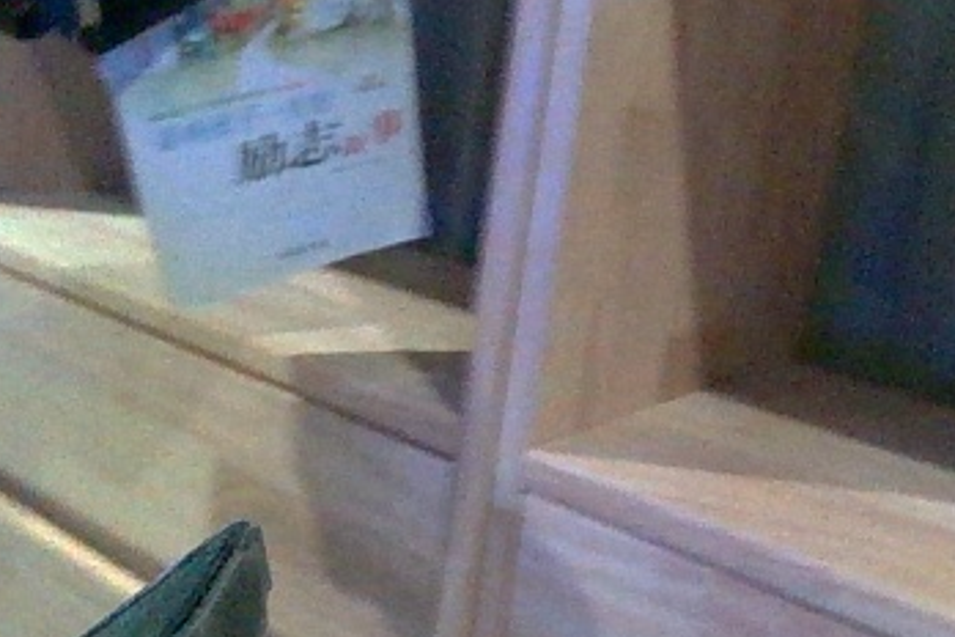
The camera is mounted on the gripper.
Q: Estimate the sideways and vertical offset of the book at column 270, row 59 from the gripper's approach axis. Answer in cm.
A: 16.5 centimetres to the left / 7.6 centimetres down
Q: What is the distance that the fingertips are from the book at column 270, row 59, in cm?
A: About 44.7 centimetres
